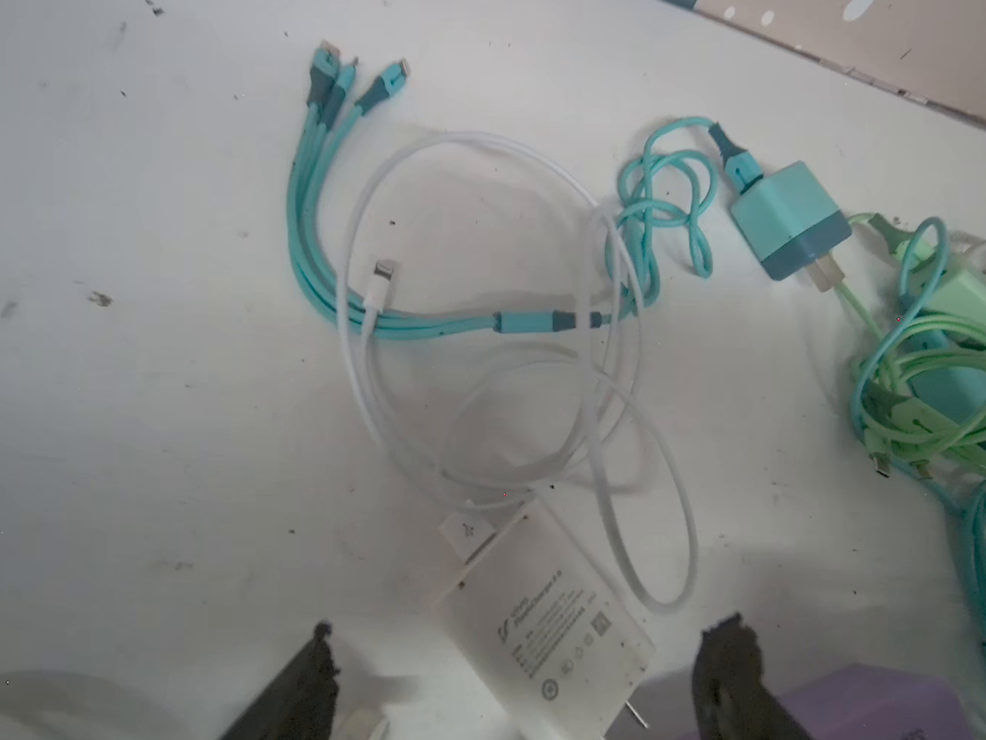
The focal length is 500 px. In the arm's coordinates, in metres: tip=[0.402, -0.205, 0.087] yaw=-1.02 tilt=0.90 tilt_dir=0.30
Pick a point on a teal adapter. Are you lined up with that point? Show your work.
Teal adapter: at (789, 218)
Going straight down, the gripper lands at: (448, 642)
Gap right in the picture ≈ 0.159 m
Gap up in the picture ≈ 0.171 m
Picture right, in the arm's axes = (cos(yaw), sin(yaw)) = (cos(-1.02), sin(-1.02)) = (0.523, -0.852)
Picture up, in the arm's axes = (-sin(yaw), cos(yaw)) = (0.852, 0.523)
Move = gap right × picture right + gap up × picture up = 0.159 × (0.523, -0.852) + 0.171 × (0.852, 0.523) = (0.229, -0.046) m
Goal = tip + move = (0.402, -0.205) + (0.229, -0.046) = (0.631, -0.251) m
Distance to move = √(0.229² + (-0.046)²) = 0.234 m
Lined up (within 0.02 m)? 0.234 ≥ 0.02, so no
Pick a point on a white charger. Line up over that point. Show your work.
White charger: at (544, 631)
Going straight down, the gripper lands at: (448, 642)
Gap right in the picture ≈ 0.028 m
Gap up in the picture ≈ 0.002 m
Picture right, in the arm's axes = (cos(yaw), sin(yaw)) = (cos(-1.02), sin(-1.02)) = (0.523, -0.852)
Picture up, in the arm's axes = (-sin(yaw), cos(yaw)) = (0.852, 0.523)
Move = gap right × picture right + gap up × picture up = 0.028 × (0.523, -0.852) + 0.002 × (0.852, 0.523) = (0.016, -0.023) m
Goal = tip + move = (0.402, -0.205) + (0.016, -0.023) = (0.418, -0.228) m
Distance to move = √(0.016² + (-0.023)²) = 0.028 m
Lined up already (within 0.02 m)? 0.028 ≥ 0.02, so no
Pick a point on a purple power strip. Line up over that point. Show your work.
Purple power strip: at (887, 720)
Going straight down, the gripper lands at: (448, 642)
Gap right in the picture ≈ 0.149 m
Gap up in the picture ≈ -0.025 m
Picture right, in the arm's axes = (cos(yaw), sin(yaw)) = (cos(-1.02), sin(-1.02)) = (0.523, -0.852)
Picture up, in the arm's axes = (-sin(yaw), cos(yaw)) = (0.852, 0.523)
Move = gap right × picture right + gap up × picture up = 0.149 × (0.523, -0.852) + (-0.025) × (0.852, 0.523) = (0.057, -0.140) m
Goal = tip + move = (0.402, -0.205) + (0.057, -0.140) = (0.459, -0.345) m
Distance to move = √(0.057² + (-0.140)²) = 0.151 m
Lined up already (within 0.02 m)? 0.151 ≥ 0.02, so no
